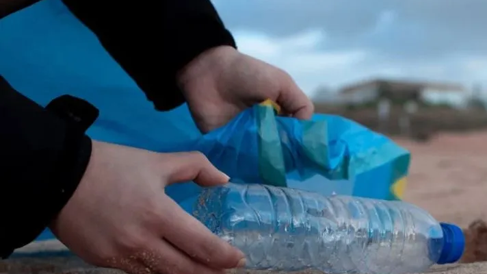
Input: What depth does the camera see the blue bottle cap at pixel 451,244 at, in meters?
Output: ~0.796 meters
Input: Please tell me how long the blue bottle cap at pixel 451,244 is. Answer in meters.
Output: ~0.030 meters
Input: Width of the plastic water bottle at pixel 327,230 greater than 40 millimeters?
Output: yes
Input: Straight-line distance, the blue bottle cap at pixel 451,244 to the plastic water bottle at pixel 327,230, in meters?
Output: ~0.097 meters
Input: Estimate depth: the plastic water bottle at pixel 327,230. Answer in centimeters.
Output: ~79.0 centimeters
